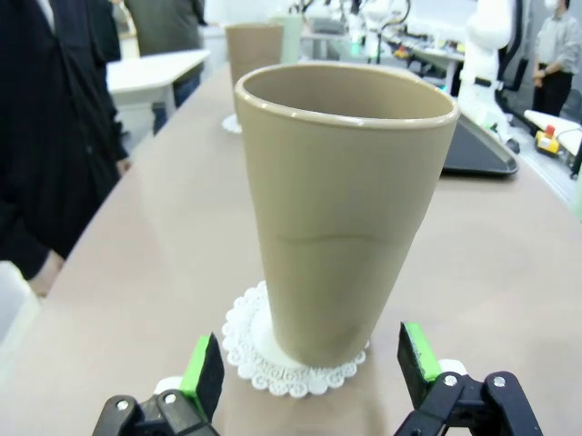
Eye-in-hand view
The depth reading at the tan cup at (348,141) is 0.085 m.
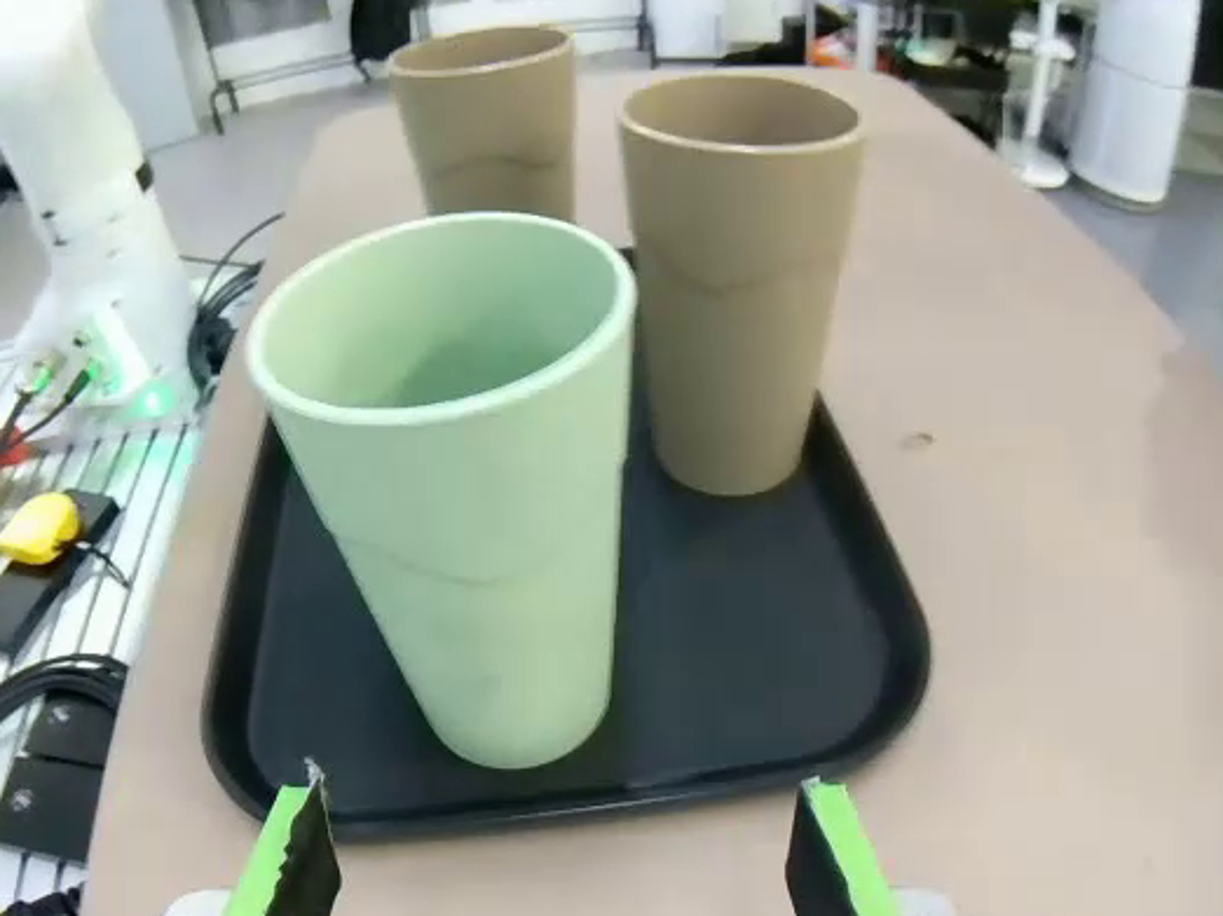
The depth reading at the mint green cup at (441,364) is 0.235 m.
